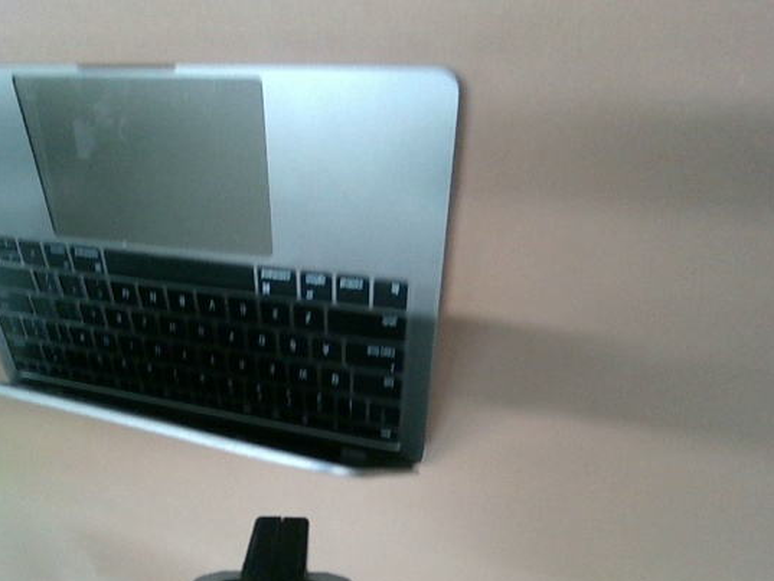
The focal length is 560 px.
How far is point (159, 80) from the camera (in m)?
0.252
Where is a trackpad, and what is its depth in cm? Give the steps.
Location: (144, 162)
Endpoints: (142, 69), (142, 245)
Size in pixels = 245 - 69 = 176 px
Real size ≈ 8.7 cm
Distance from the camera = focal length * real size / size in pixels = 560 * 8.7 / 176 = 27.7 cm
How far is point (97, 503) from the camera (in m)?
0.460
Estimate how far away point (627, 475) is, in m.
0.292
